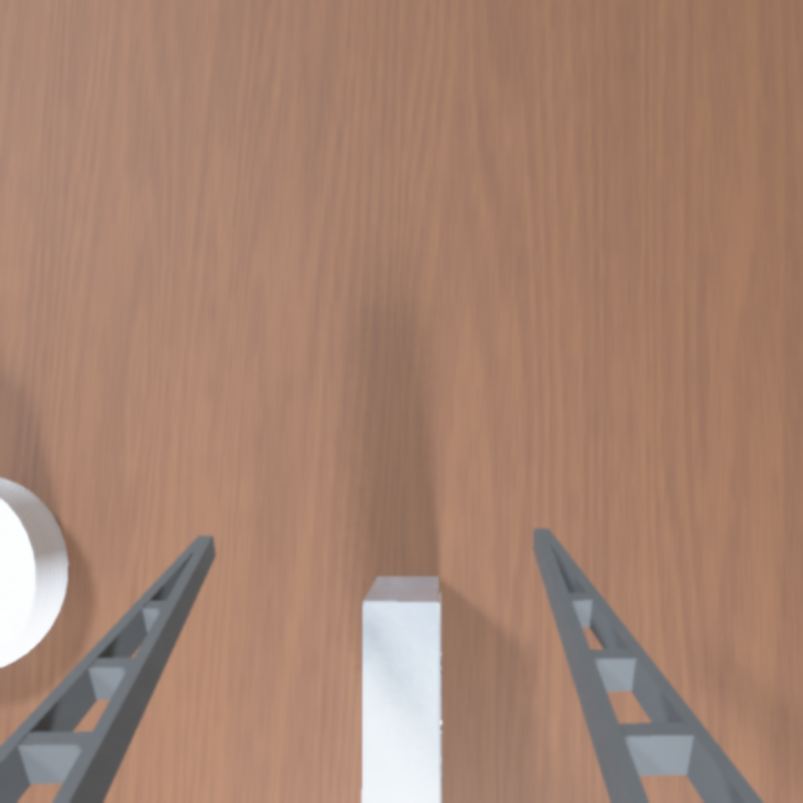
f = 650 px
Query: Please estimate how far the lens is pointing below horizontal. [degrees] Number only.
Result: 83
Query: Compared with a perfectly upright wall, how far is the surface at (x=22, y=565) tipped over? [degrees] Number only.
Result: 90
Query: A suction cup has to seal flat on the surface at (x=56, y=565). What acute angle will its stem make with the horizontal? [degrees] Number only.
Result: 0
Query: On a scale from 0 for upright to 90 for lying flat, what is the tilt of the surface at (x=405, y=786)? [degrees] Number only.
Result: 90
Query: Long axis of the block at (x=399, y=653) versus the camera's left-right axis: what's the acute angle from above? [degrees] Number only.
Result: 90
